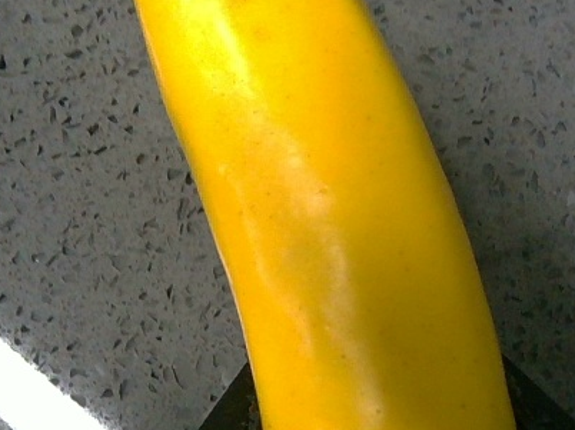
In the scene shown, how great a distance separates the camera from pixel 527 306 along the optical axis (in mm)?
112

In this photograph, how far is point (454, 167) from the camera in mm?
118

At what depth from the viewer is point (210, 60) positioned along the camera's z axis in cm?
7.7

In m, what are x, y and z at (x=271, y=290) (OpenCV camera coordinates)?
(-0.002, 0.010, 0.072)

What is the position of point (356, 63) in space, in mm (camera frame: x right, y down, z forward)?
(9, -20, 76)

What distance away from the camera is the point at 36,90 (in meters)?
0.119

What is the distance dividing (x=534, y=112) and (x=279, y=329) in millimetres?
82

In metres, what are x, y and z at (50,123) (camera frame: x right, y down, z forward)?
(-0.048, -0.018, 0.117)

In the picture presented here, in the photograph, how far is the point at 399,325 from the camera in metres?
0.068

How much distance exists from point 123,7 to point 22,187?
0.044m

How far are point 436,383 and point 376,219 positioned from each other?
0.021m

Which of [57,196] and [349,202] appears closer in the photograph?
[349,202]

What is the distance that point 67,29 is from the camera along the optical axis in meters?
0.122

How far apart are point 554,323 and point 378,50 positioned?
0.068 metres

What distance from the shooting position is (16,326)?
10.7cm

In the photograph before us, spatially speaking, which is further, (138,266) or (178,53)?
(138,266)

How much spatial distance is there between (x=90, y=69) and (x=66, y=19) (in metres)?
0.013

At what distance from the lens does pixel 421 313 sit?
69mm

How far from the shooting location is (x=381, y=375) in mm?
67
